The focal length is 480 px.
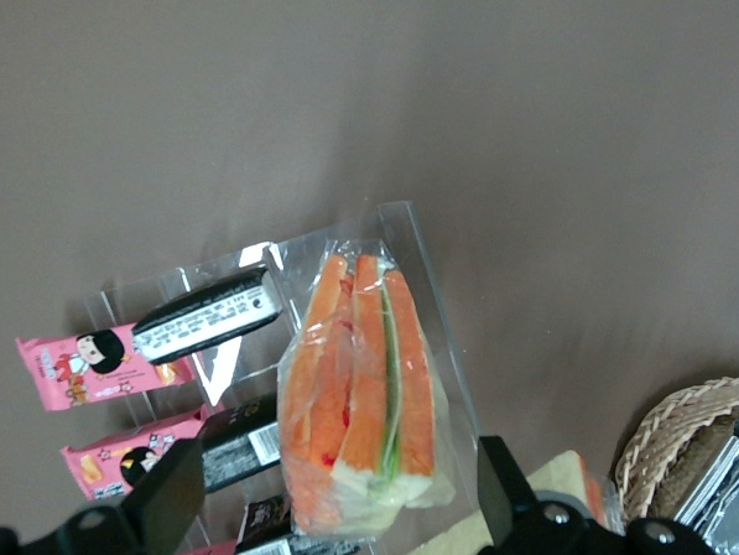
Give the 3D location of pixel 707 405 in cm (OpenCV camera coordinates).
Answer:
(27.3, 10.3, 37.8)

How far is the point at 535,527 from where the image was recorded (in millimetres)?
92

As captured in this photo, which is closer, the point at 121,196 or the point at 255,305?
the point at 255,305

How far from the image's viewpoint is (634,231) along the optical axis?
0.40 metres

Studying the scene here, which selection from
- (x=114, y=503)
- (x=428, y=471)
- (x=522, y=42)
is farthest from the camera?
(x=522, y=42)

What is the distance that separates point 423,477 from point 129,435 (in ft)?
0.95

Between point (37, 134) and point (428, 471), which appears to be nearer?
point (428, 471)

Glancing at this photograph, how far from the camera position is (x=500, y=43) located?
375 millimetres

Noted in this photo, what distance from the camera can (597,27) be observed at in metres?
0.38

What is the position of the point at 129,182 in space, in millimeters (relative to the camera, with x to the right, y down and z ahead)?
(-190, -75, 378)

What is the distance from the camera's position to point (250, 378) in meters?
0.40

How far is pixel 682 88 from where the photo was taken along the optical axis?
387 millimetres

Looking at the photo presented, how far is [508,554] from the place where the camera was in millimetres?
78

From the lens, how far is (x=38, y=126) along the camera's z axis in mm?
369

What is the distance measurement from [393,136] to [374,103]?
30 mm

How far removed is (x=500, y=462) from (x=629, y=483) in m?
0.37

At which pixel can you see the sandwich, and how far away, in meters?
(363,390), 0.160 meters

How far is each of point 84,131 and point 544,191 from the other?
1.214 ft
